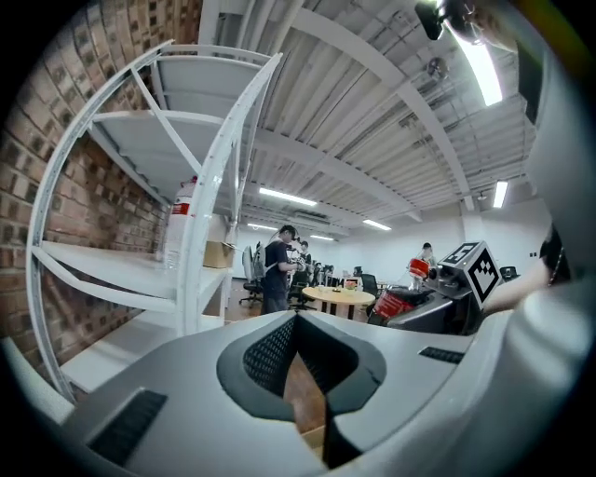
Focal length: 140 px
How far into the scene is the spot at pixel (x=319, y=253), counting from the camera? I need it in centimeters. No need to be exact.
around 511 centimeters

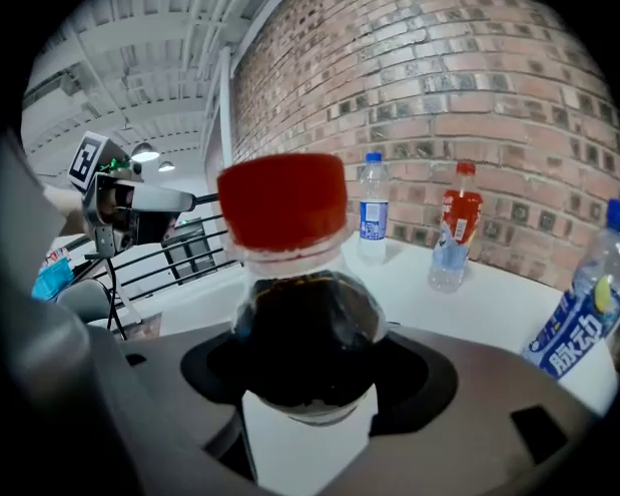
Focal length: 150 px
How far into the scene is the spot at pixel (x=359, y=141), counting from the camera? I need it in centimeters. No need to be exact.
around 43 centimeters

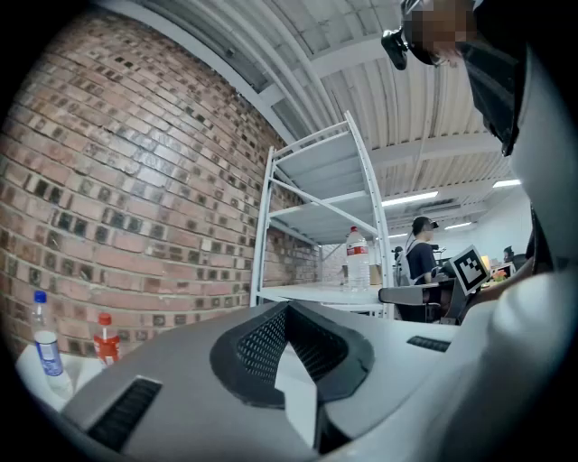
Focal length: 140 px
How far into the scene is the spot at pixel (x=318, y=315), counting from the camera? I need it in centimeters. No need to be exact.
around 8 centimeters

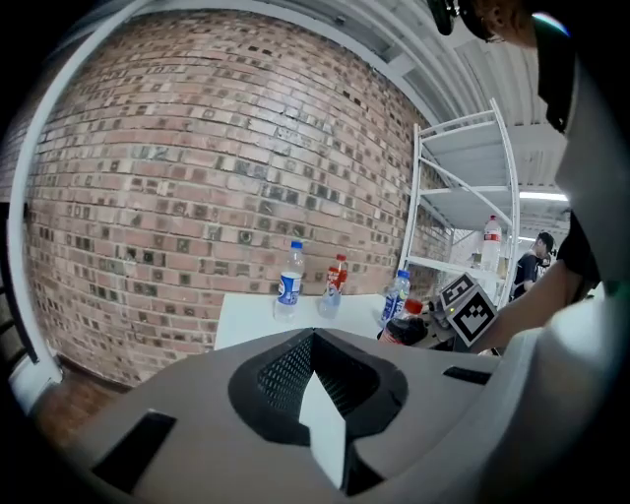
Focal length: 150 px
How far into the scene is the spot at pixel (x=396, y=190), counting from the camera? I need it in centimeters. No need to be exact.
around 81 centimeters

